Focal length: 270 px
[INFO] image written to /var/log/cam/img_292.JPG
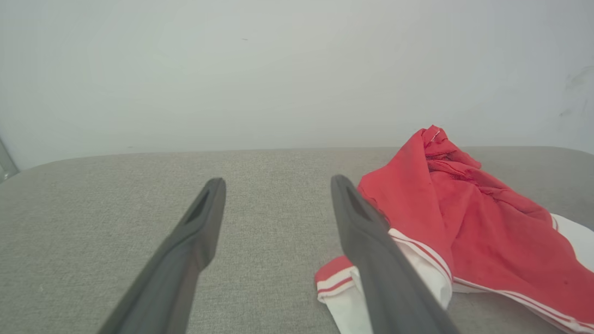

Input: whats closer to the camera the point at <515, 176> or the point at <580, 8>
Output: point at <515, 176>
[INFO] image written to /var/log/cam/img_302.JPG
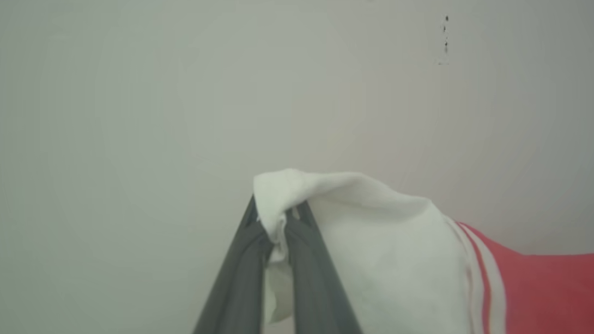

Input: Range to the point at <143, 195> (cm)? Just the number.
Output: 27.1
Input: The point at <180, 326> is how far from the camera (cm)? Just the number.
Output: 29.7
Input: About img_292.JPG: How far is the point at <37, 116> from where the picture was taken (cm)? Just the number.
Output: 52.5
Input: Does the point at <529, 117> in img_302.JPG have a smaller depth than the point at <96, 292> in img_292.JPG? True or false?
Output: false
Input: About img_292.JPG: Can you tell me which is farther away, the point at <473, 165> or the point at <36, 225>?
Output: point at <473, 165>
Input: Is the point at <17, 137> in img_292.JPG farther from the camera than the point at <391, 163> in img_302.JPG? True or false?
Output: true
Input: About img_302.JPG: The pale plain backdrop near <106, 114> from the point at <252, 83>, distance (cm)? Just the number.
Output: 17.6
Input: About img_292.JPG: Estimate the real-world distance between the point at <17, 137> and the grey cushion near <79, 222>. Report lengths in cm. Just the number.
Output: 46.9
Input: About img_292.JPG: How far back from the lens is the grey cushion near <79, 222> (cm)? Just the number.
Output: 28.0
